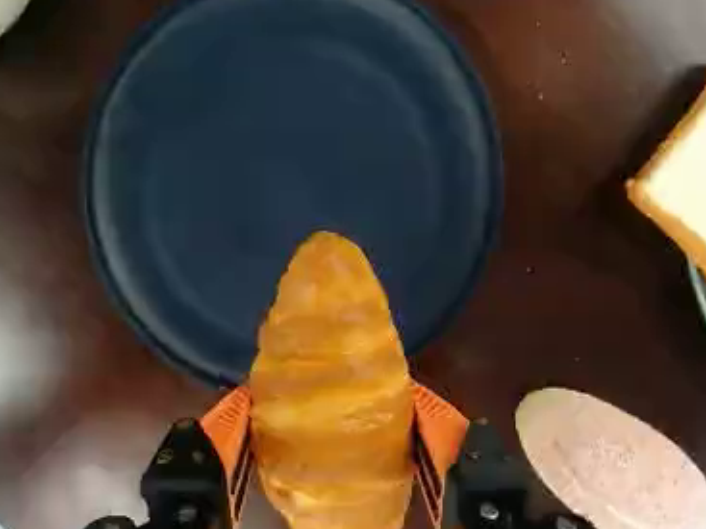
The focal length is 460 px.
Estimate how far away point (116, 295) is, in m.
0.30
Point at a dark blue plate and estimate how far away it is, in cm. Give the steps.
Pixel: (297, 99)
Endpoints: (87, 203), (494, 132)
Size in pixels = sqrt((494 - 87)^2 + (203 - 132)^2) = 413 px
Actual size: about 25.5 cm
Depth = focal length * actual size / size in pixels = 460 * 25.5 / 413 = 28.4 cm
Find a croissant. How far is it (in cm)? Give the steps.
Pixel: (331, 385)
Endpoints: (252, 407), (412, 407)
Size in pixels = 412 - 252 = 160 px
Actual size: about 5.5 cm
Depth = focal length * actual size / size in pixels = 460 * 5.5 / 160 = 15.8 cm
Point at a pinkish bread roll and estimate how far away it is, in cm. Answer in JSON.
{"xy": [616, 472], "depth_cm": 22.8}
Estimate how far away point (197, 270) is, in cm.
30.0
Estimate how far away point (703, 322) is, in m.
0.27
